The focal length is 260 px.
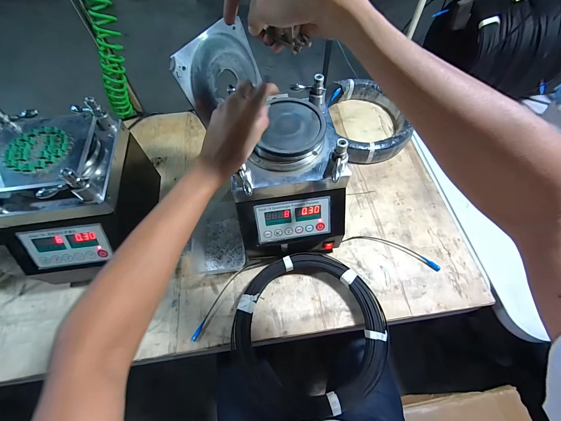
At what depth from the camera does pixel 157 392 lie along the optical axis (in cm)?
107.5

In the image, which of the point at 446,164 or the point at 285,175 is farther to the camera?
the point at 285,175

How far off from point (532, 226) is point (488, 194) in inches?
1.58

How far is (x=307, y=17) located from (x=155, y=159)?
2.307ft

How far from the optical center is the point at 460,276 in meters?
0.612

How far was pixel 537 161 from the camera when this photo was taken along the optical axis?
18.6cm

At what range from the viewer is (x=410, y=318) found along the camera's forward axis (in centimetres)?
58.0

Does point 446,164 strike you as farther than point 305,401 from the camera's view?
No

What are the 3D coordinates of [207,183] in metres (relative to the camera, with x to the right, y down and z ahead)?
(-0.099, -0.037, 0.350)

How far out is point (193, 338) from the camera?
0.556 m

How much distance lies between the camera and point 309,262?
1.936 ft

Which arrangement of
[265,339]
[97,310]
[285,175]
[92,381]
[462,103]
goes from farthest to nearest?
[265,339]
[285,175]
[97,310]
[92,381]
[462,103]

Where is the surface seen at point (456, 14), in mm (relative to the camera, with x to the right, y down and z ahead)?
(496, -552, 728)

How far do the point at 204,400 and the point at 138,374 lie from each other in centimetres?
30.0

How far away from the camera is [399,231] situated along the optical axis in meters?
0.667

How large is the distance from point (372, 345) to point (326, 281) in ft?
0.521

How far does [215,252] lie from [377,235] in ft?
1.366

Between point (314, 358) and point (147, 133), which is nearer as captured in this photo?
point (147, 133)

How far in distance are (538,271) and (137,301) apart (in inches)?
14.22

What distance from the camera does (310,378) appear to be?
1.073 m

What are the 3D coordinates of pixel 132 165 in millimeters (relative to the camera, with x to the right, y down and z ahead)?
(-364, -110, 634)

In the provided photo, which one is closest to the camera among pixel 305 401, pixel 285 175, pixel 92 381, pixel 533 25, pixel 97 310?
pixel 92 381

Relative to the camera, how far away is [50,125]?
49.9cm
